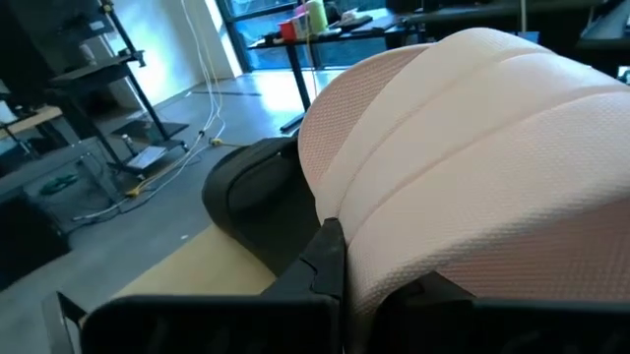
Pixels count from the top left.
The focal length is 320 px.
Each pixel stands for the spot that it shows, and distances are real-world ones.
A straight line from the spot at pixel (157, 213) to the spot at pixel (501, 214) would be 282.6 cm long.
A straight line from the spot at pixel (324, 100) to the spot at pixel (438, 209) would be 7.3 cm long.
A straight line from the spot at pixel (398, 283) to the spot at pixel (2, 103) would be 330.9 cm long.
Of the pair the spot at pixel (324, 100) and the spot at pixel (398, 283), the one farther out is the spot at pixel (324, 100).
